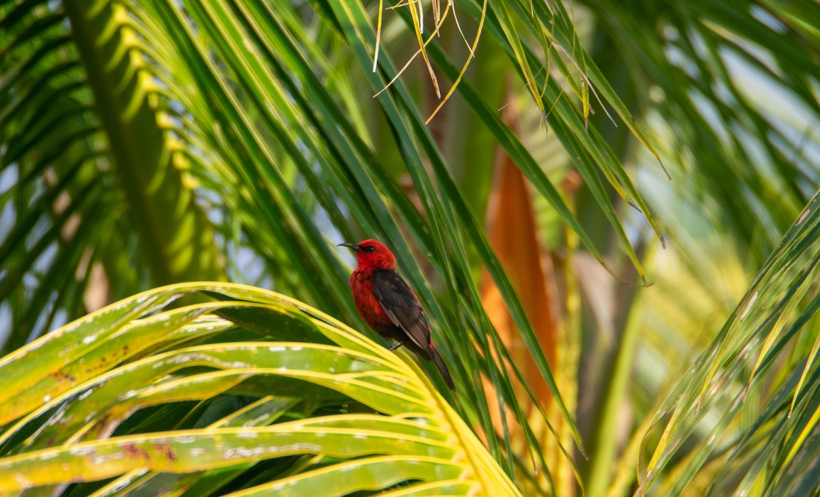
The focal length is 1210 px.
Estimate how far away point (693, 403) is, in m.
0.442
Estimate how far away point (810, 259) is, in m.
0.454
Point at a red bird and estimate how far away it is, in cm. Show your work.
Position in the image: (390, 302)
Opposite edges: (352, 243), (451, 389)
Span in pixels = √((451 − 352)² + (389 − 243)²) = 176 px
True span ≈ 10.8 cm
Depth = focal length × true span ÷ span in pixels = 1210 × 10.8 ÷ 176 = 74.2 cm
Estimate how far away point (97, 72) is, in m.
0.663
